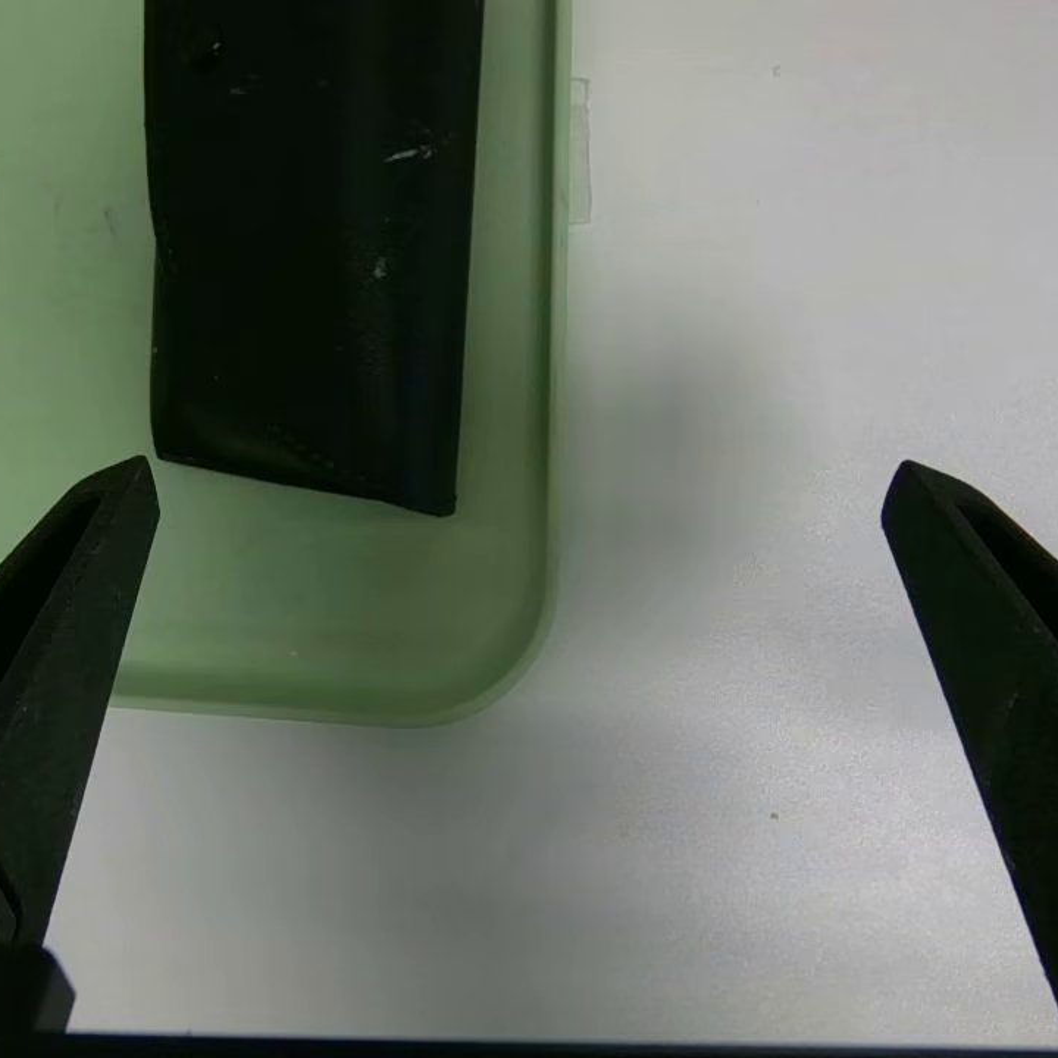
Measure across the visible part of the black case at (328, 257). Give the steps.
Physical size ≈ 6.3 cm
Edges: (157, 257), (468, 257)
Apparent size = 468 - 157 = 311 px
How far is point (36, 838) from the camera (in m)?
0.08
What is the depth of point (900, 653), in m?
0.20
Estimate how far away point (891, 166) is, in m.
0.19
